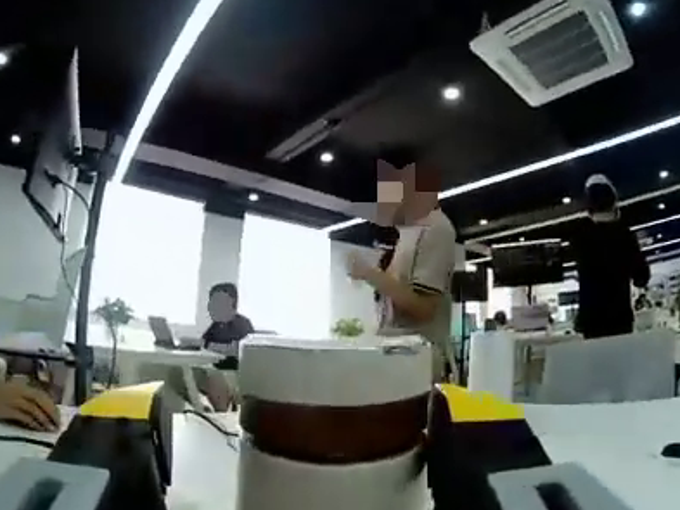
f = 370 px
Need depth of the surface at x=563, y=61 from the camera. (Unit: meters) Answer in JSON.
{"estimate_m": 1.87}
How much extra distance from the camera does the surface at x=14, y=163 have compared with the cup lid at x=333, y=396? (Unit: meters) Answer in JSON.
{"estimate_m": 2.55}
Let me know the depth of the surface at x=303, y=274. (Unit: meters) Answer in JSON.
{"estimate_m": 5.33}
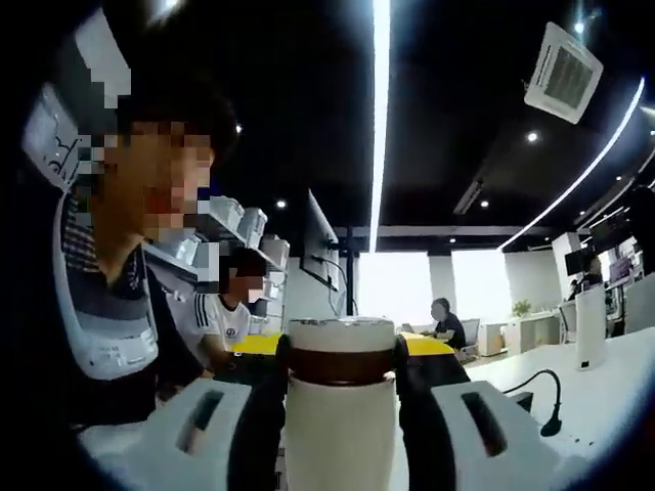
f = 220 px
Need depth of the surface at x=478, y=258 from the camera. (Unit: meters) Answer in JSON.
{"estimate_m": 4.37}
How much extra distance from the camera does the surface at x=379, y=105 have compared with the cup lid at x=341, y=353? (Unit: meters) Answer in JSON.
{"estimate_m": 1.47}
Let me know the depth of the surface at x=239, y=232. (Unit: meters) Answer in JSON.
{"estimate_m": 2.33}
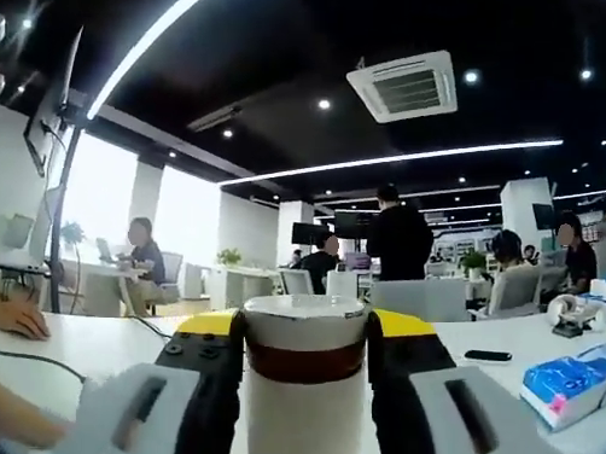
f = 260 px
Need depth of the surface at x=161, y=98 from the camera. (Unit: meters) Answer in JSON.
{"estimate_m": 2.78}
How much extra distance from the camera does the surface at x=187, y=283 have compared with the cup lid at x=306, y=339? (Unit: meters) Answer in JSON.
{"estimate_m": 4.04}
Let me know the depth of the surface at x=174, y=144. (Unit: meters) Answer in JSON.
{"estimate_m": 3.88}
